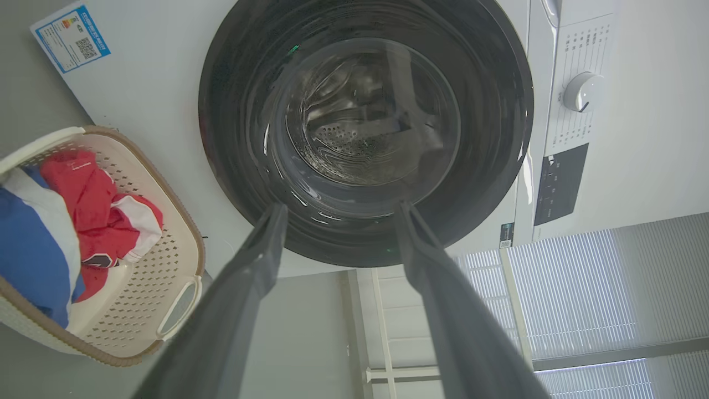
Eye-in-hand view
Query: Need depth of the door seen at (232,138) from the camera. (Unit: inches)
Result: 16.9 in.
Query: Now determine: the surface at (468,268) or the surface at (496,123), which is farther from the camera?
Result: The surface at (468,268).
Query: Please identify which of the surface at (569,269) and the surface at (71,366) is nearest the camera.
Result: The surface at (71,366).
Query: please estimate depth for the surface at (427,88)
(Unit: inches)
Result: 16.2 in.
